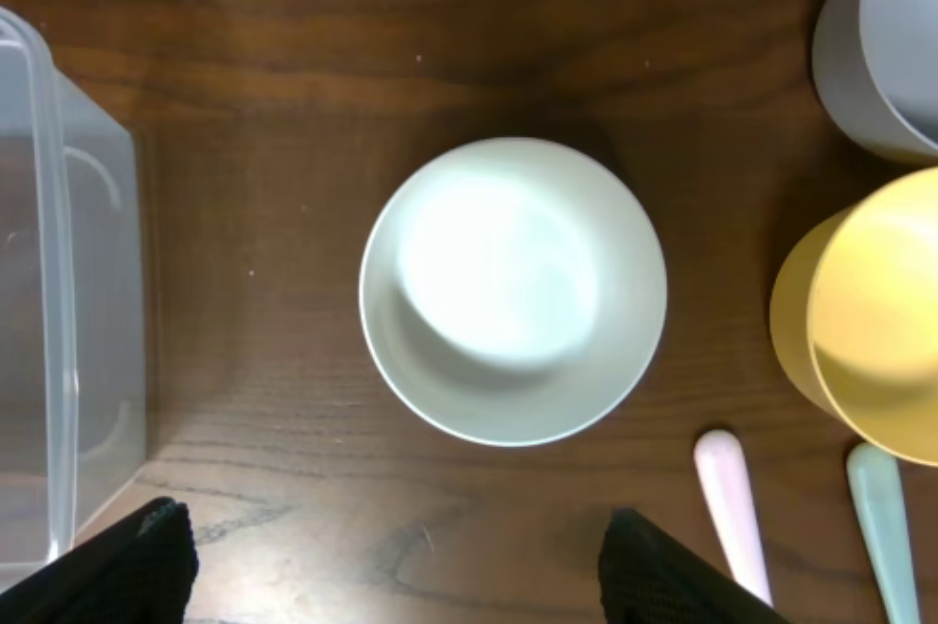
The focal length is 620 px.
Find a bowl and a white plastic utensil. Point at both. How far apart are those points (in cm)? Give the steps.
Bowl: at (514, 266), depth ≈ 28.4 cm
White plastic utensil: at (719, 447), depth ≈ 28.4 cm
Difference in the image plane ≈ 12.6 cm
Depth difference = 28.4 - 28.4 = 0.0 cm
Distance = √(difference in the image plane² + depth difference²) = √(12.6² + 0.0²) = 12.6 cm
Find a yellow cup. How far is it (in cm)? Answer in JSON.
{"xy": [887, 294], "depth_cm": 28.4}
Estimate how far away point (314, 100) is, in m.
0.28
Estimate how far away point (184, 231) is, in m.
0.29
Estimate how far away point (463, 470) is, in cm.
29.1
